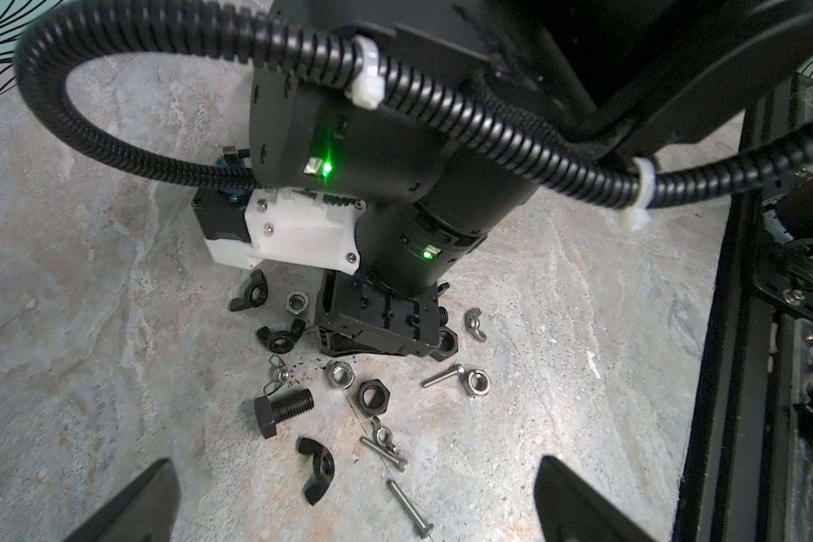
A gripper heading camera-left to come level with the black bolt at 289,406 halts here. Which error is this, stopped short or overshot? Answer: Stopped short
If the thin silver screw at 455,369 got shoved toward the black bolt at 289,406, would it move to the right from the camera's view? Answer: No
If the photo were rotated 90 degrees clockwise, would the thin silver screw at 455,369 appear below or above the silver nut at 296,302? Answer: Below
